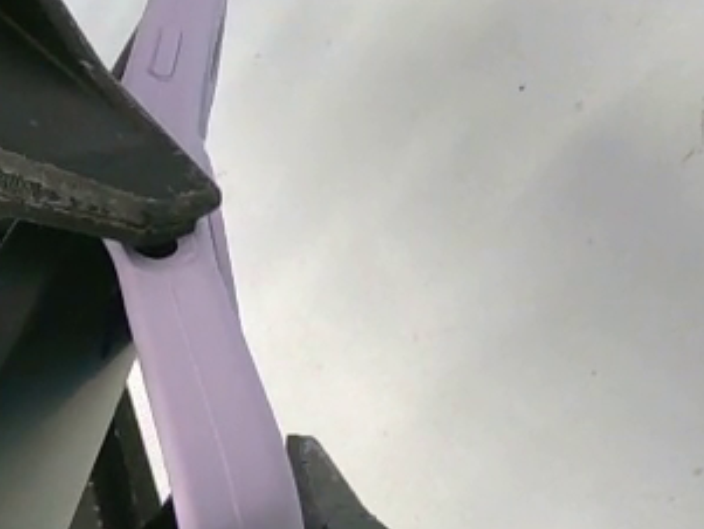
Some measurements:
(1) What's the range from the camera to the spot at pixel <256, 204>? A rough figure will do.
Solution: approximately 15 inches
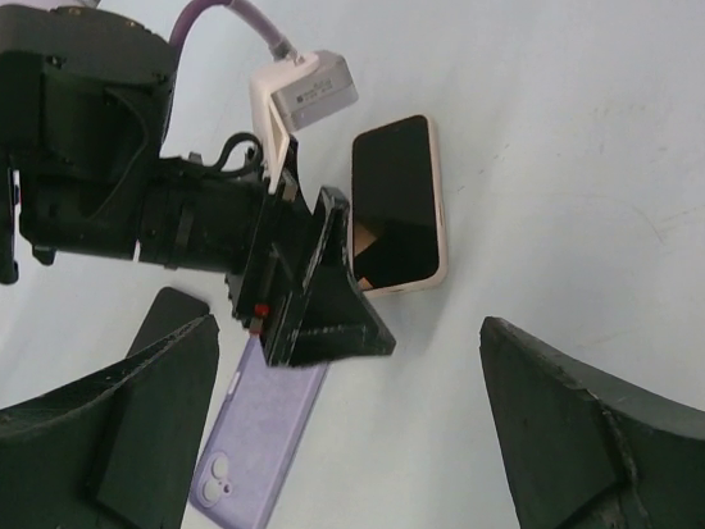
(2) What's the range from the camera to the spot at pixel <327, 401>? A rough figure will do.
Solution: approximately 15 inches
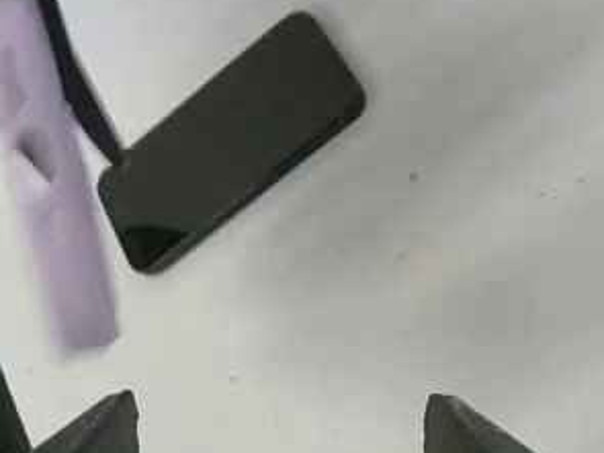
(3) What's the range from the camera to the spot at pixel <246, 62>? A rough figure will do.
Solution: approximately 17 inches
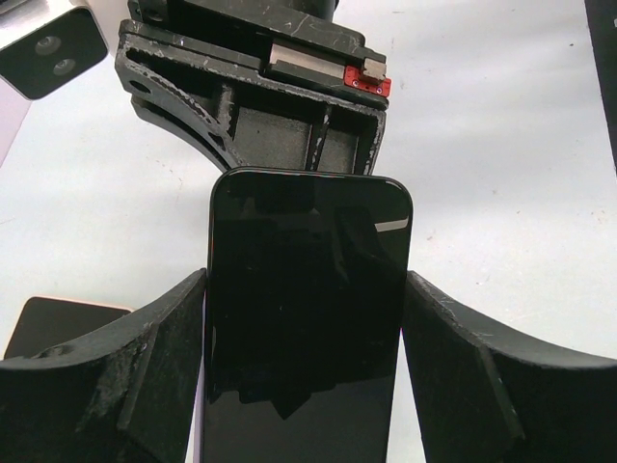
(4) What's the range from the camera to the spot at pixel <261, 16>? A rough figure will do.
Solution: approximately 5 inches
